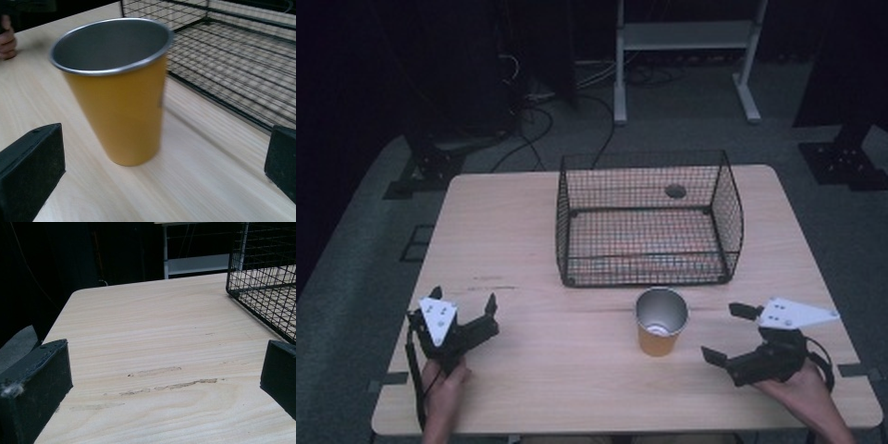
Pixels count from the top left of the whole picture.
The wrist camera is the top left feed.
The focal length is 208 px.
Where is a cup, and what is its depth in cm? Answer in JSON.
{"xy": [118, 89], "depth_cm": 12.6}
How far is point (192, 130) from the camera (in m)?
0.22
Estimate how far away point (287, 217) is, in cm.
15.4
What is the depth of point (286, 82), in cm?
26.5
